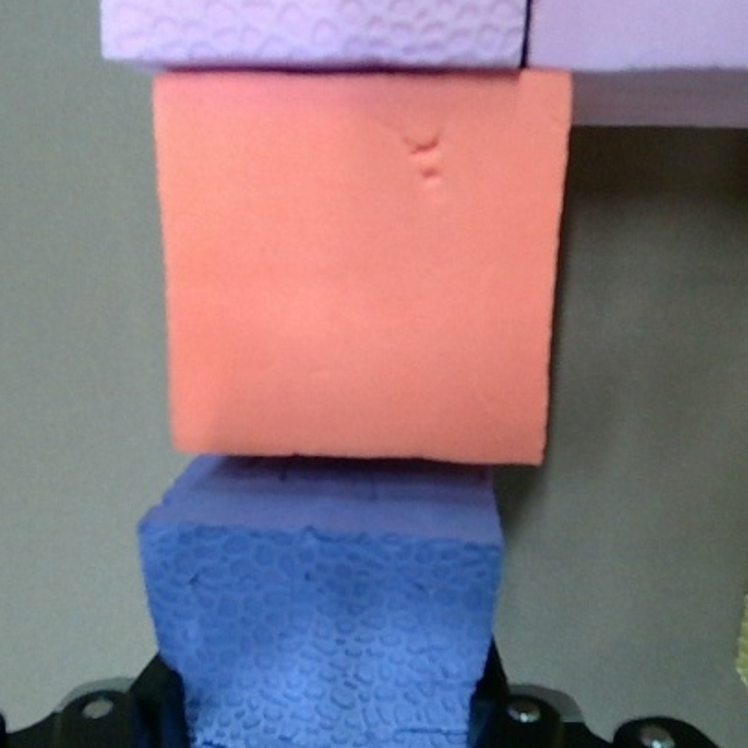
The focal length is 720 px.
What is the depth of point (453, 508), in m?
0.123
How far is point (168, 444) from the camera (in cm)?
18.2
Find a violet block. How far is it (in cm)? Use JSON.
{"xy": [320, 649], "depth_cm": 12.1}
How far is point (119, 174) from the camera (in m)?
0.167
